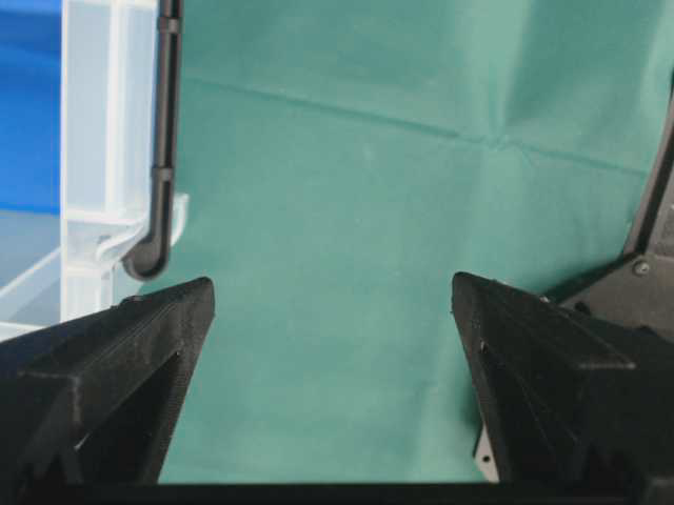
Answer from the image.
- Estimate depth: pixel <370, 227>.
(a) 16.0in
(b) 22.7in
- a
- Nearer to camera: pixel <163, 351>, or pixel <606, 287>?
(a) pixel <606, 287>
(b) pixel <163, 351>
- b
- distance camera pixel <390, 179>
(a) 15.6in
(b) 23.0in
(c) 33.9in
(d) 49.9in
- a
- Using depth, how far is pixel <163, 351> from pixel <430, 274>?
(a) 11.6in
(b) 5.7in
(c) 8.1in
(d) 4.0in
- a
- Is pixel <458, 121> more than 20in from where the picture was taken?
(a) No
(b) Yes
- a
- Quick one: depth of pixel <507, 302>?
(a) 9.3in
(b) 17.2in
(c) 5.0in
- c
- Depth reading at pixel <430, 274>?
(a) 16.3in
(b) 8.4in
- a
